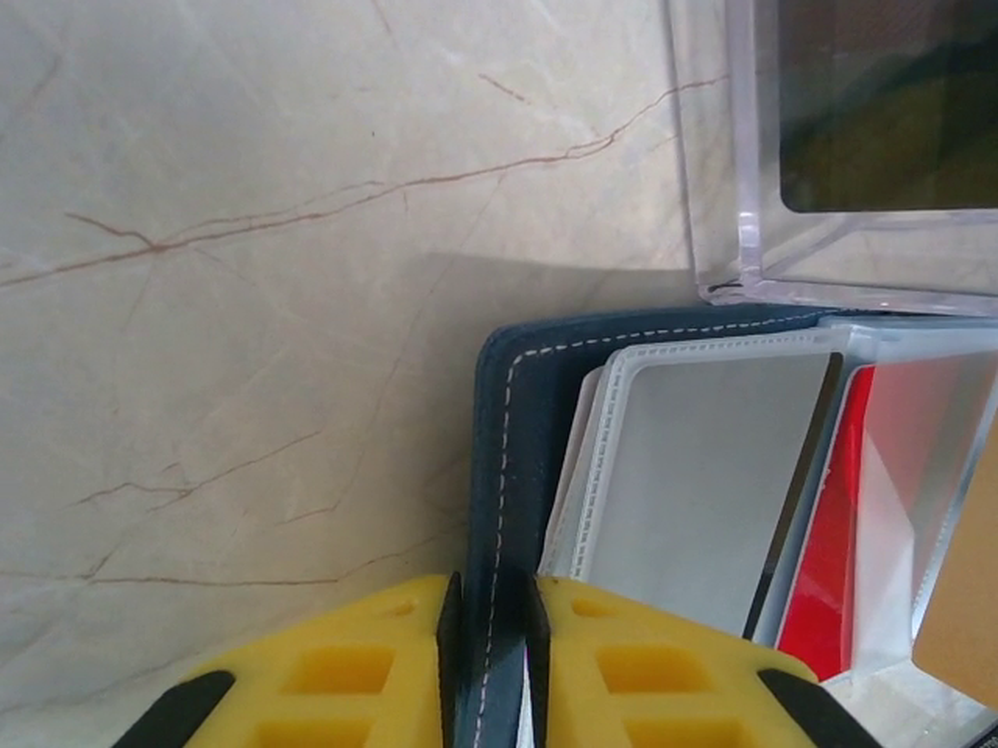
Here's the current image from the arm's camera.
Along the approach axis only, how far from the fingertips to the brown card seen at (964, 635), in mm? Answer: 45 mm
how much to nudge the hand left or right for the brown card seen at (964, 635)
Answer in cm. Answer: 12.4 cm right
